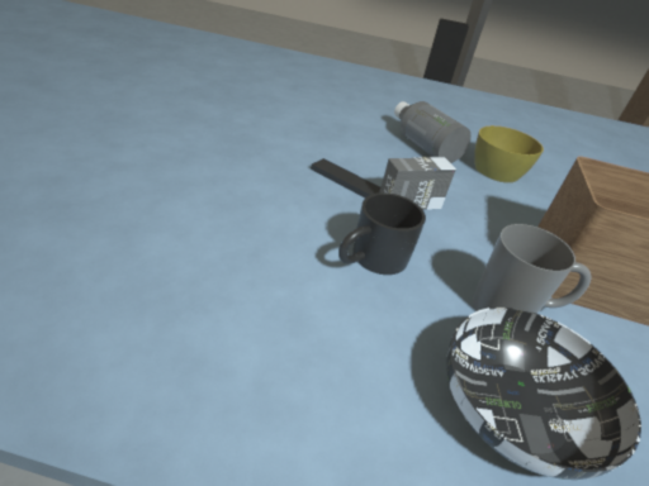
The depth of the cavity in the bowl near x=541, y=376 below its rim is 4.5 cm.
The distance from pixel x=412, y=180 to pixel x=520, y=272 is 21.2 cm.
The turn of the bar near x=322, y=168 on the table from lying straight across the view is 38 deg.
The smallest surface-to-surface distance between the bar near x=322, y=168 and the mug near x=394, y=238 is 8.1 cm.
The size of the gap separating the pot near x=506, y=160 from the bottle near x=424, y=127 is 0.9 cm.
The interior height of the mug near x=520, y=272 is 8.8 cm.
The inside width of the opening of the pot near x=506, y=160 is 10.0 cm.
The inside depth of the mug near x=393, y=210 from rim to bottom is 6.5 cm.
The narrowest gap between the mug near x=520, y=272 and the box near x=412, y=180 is 15.4 cm.
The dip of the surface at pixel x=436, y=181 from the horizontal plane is 90 deg.
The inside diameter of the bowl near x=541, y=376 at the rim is 14.9 cm.
